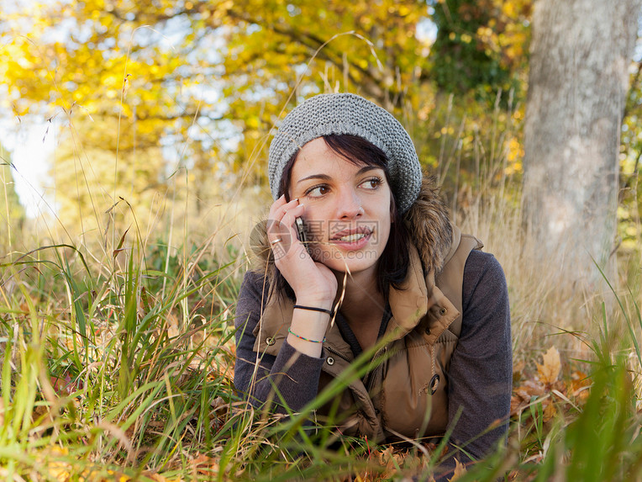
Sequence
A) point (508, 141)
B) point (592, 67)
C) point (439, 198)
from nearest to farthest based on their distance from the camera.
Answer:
point (439, 198) < point (508, 141) < point (592, 67)

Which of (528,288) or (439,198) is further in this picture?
(528,288)

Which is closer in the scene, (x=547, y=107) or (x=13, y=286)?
(x=13, y=286)

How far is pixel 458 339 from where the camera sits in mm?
1938

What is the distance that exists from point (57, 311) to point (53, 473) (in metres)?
1.41

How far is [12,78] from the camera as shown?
7655mm

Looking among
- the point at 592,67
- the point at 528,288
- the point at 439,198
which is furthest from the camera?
the point at 592,67

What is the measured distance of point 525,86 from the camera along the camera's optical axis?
10099 millimetres

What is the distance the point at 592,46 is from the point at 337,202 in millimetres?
4545

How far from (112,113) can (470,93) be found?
23.5 feet

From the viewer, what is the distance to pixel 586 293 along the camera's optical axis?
3265mm

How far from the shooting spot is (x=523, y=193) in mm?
5163

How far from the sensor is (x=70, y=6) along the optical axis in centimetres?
832

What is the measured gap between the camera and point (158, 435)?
1.43m

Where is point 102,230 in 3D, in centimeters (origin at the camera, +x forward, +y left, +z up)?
(168, 76, 4)

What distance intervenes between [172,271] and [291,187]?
1.59m

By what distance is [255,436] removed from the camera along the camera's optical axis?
1340 millimetres

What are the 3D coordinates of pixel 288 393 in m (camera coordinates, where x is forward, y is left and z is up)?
(1.74, 0.12, -0.55)

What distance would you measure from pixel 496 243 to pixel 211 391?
2.81m

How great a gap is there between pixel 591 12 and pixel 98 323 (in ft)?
18.1

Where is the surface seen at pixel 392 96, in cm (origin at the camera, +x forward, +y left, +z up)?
(1119, -163, 332)

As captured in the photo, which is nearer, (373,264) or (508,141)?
(373,264)

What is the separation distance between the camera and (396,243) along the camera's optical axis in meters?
2.08
